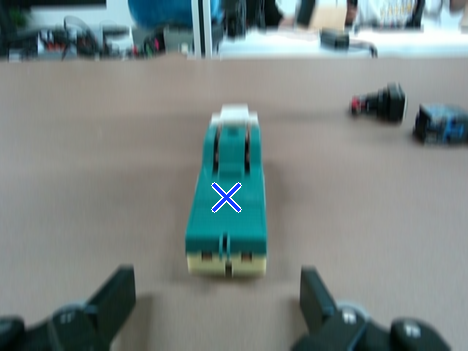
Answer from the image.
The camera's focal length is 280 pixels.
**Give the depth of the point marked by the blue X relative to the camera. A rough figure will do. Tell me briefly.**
Maybe 17 centimetres.

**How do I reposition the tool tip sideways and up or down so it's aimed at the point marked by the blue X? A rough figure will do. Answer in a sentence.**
Shift it 0 centimetres right and 5 centimetres up.

